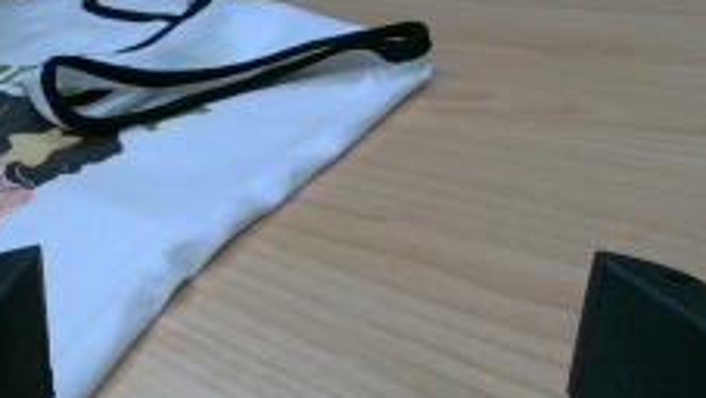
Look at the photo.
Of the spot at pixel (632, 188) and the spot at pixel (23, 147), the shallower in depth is the spot at pixel (632, 188).
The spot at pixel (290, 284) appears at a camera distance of 0.196 m.
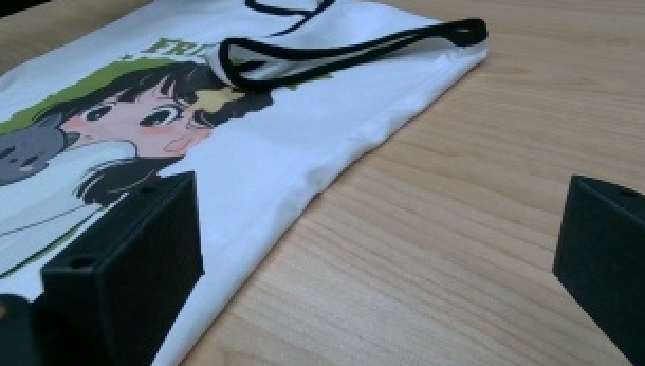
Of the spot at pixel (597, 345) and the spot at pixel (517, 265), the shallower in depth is the spot at pixel (597, 345).
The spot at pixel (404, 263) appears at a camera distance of 0.166 m.
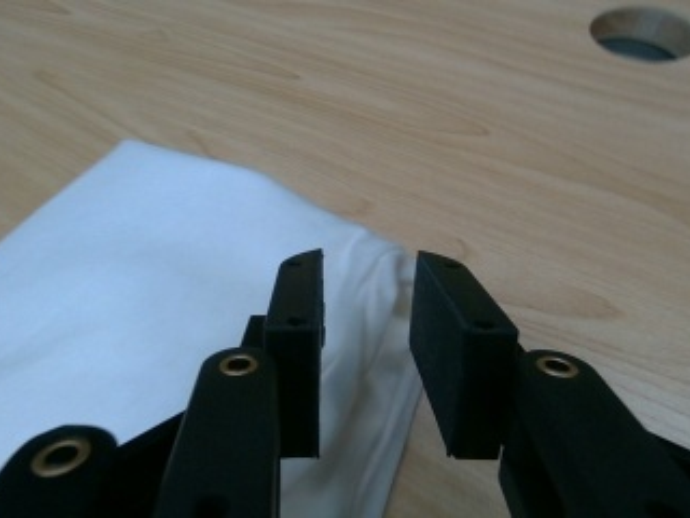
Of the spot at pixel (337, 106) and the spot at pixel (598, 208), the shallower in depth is the spot at pixel (598, 208).
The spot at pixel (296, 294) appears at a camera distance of 0.072 m.
